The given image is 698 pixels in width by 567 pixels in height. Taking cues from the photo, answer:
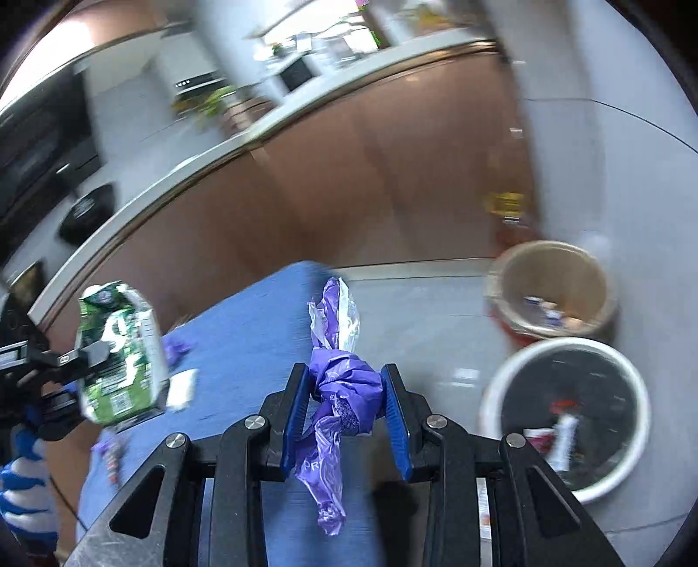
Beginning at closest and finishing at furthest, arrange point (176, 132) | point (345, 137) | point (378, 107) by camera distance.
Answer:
point (378, 107) → point (345, 137) → point (176, 132)

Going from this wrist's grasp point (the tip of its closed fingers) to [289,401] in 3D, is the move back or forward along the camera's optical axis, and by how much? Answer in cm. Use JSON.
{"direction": "back", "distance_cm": 4.2}

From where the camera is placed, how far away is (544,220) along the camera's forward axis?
55.8 centimetres

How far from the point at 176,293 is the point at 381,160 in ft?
2.472

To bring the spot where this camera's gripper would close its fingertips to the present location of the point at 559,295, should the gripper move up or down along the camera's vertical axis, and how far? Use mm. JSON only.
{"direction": "up", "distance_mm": 57}

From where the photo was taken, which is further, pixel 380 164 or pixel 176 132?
pixel 176 132

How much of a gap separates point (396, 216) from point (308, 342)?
2.301 feet

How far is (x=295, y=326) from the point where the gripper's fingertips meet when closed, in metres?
0.216

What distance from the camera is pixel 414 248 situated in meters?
0.943

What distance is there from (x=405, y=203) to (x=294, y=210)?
477 millimetres

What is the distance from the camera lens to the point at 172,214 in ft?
2.216

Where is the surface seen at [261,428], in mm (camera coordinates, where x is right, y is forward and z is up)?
(-25, 71, -37)

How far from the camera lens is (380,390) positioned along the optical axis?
4.10 inches

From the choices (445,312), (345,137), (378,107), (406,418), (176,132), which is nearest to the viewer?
(406,418)

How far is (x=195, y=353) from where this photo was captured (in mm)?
420

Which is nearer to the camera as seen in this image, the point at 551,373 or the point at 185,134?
the point at 551,373

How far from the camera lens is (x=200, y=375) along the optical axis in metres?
0.358

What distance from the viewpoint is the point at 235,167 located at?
33.20 inches

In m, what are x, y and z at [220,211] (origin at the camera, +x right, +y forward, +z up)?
(-0.427, 0.814, 0.313)

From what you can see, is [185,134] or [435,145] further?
[185,134]

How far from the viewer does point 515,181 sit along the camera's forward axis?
58.1 centimetres

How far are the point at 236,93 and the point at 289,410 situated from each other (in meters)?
1.575

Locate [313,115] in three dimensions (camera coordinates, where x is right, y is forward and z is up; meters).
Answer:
(-0.101, 0.705, 0.603)

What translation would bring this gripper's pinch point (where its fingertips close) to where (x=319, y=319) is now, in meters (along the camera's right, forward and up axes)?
(-0.014, 0.011, 0.028)

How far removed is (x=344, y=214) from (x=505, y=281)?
2.144 feet

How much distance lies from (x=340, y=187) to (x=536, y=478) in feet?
3.124

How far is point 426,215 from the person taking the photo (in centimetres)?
81.5
